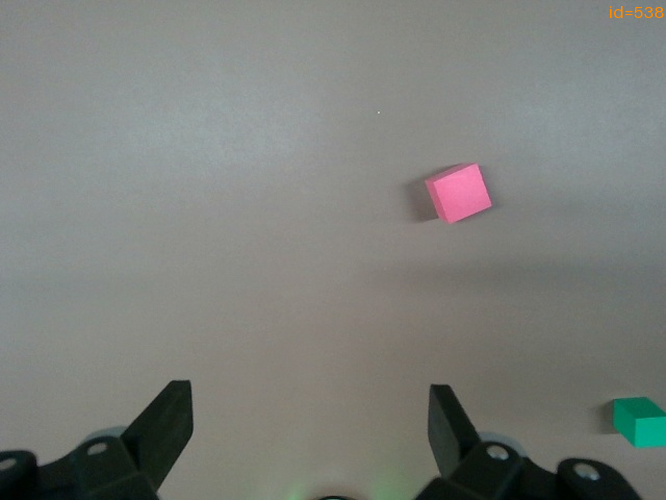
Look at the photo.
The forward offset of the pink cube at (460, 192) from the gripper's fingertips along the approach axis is 0.36 m.
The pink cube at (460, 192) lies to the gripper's right.
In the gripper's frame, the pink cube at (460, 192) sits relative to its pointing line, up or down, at 0.11 m up.
